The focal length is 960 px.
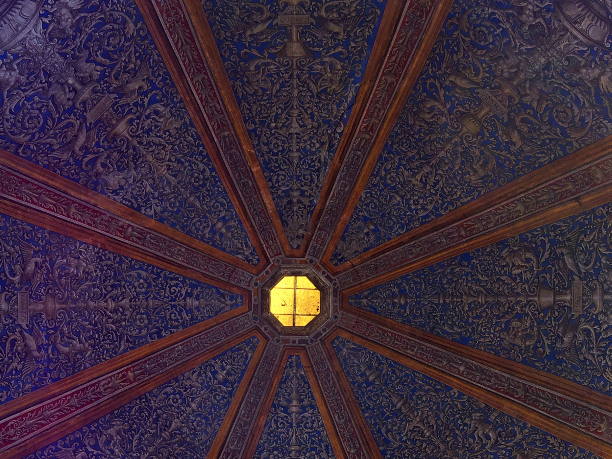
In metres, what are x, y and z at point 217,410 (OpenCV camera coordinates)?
(-1.70, 3.47, 18.23)

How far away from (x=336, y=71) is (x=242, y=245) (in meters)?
3.79

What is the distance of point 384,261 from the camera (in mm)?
18775

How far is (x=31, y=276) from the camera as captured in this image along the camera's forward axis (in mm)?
17004

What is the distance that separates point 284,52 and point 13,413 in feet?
26.1

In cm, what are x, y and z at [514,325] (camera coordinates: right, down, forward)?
(385, 180, 1784)

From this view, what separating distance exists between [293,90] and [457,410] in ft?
21.8

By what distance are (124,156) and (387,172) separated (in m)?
4.92

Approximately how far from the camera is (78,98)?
55.2ft

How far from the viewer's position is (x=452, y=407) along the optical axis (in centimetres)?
1796

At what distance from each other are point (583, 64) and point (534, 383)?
18.5ft

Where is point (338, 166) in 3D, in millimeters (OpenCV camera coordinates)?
(605, -1169, 18473)

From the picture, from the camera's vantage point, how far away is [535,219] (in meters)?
17.5

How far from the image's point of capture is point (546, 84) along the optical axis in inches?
654

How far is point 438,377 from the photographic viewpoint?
18.2 metres

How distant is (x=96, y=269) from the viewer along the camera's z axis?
17827 millimetres

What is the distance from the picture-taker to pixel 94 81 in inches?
663

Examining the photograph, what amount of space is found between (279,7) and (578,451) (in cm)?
923
